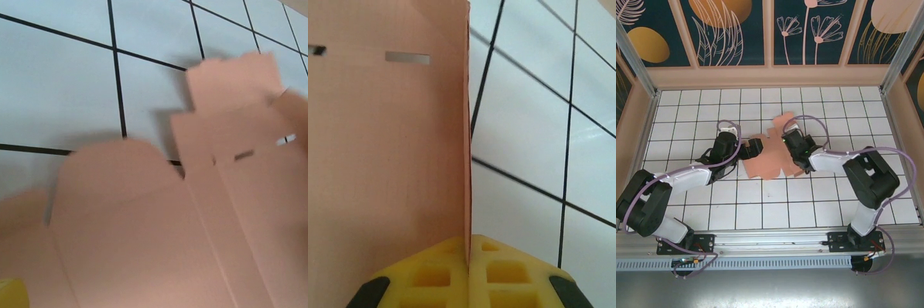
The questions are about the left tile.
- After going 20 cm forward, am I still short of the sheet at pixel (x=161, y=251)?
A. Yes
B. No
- B
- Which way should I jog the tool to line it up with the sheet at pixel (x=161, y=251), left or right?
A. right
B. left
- B
